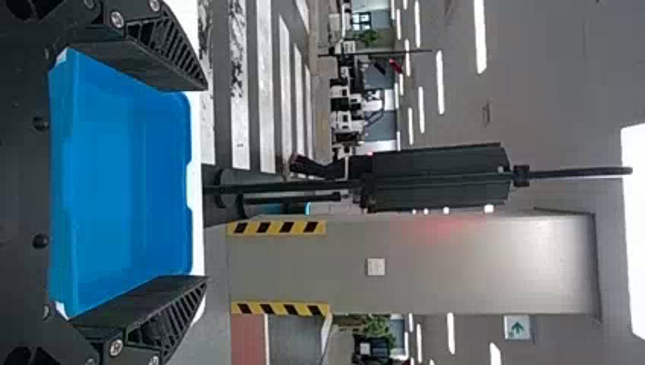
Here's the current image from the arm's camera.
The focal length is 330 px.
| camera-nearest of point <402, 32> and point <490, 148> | point <490, 148> |
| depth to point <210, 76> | 2.48 meters |
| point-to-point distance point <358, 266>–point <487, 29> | 3.70 meters |
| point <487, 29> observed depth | 4.30 meters |
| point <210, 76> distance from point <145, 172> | 2.13 meters |
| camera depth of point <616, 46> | 2.09 meters |
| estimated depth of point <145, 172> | 0.57 meters |
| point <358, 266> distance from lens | 2.50 meters |
